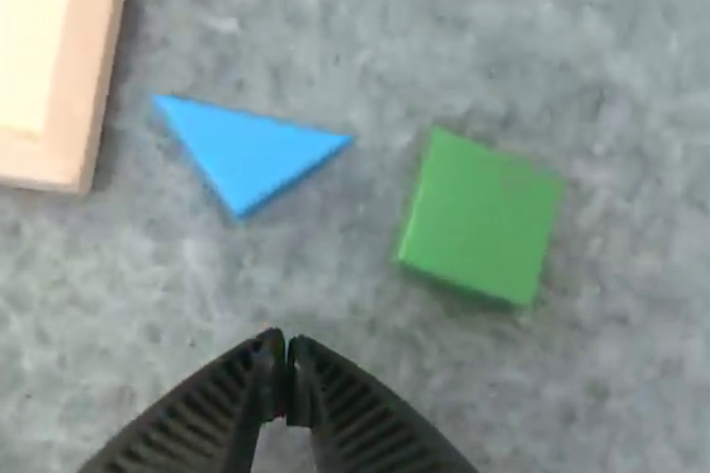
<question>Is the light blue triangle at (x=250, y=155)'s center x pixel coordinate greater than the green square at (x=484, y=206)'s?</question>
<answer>no</answer>
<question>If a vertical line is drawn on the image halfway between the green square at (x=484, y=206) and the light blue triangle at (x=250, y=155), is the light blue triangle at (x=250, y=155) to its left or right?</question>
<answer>left</answer>
